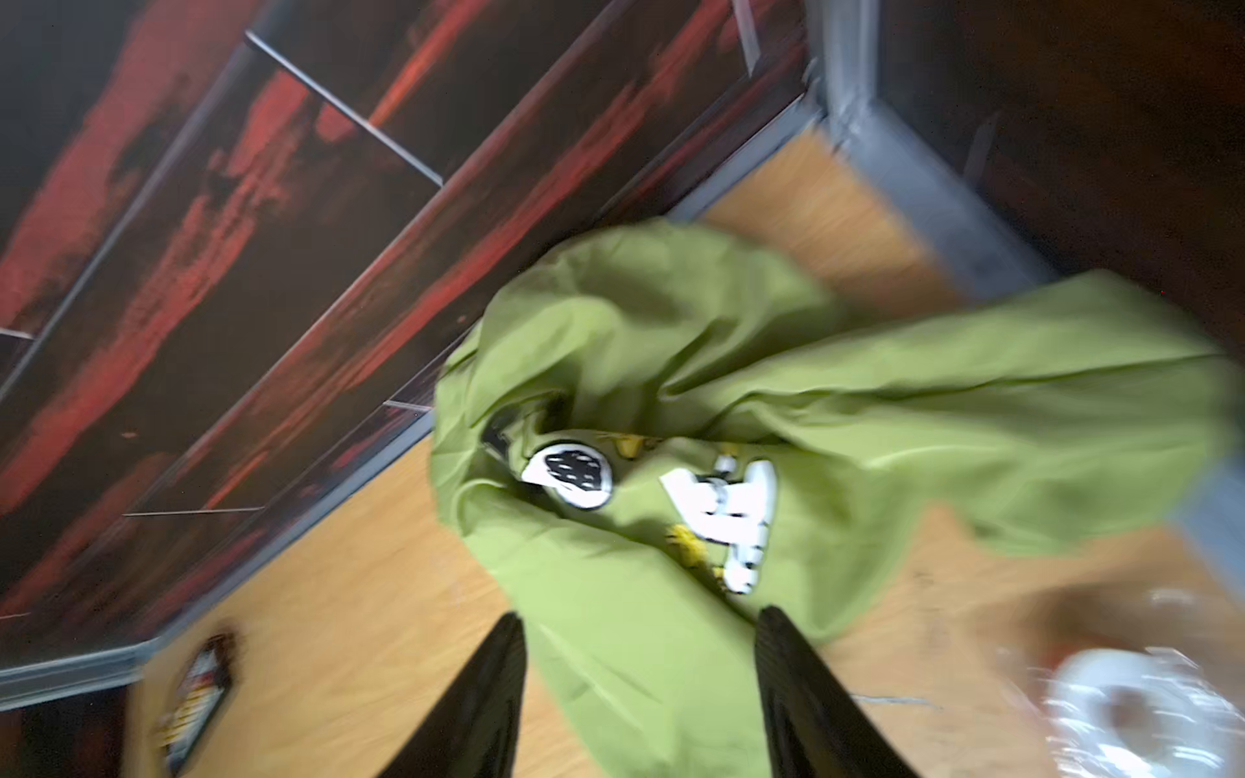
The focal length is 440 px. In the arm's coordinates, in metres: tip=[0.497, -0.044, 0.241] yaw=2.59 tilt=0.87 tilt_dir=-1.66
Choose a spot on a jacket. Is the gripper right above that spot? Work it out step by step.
Jacket: pixel (674, 377)
Where the gripper would land: (774, 565)
Gap right in the image ≈ -0.045 m
Gap up in the image ≈ 0.102 m
Image right, in the arm's axes = (cos(yaw), sin(yaw)) = (cos(2.59), sin(2.59)) = (-0.852, 0.524)
Image up, in the arm's axes = (-sin(yaw), cos(yaw)) = (-0.524, -0.852)
Move = gap right × image right + gap up × image up = -0.045 × (-0.852, 0.524) + 0.102 × (-0.524, -0.852) = (-0.015, -0.110) m
New position = tip + move = (0.497, -0.044) + (-0.015, -0.110) = (0.482, -0.154) m
Distance to move = √((-0.015)² + (-0.110)²) = 0.111 m
Lined up (within 0.02 m)? 0.111 ≥ 0.02, so no
